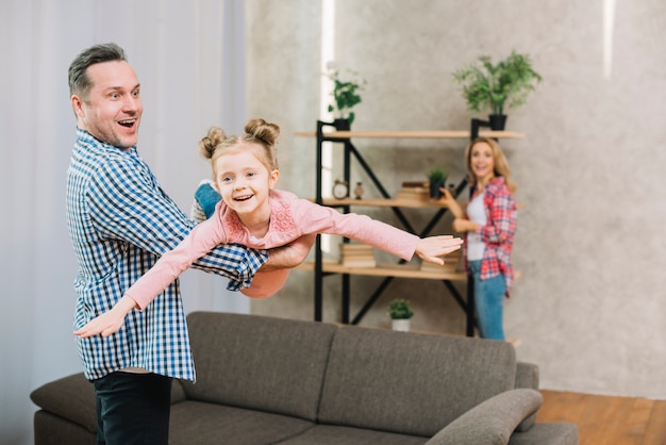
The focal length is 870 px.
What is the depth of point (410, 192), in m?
5.422
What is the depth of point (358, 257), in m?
5.598
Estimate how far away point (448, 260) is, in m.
5.316
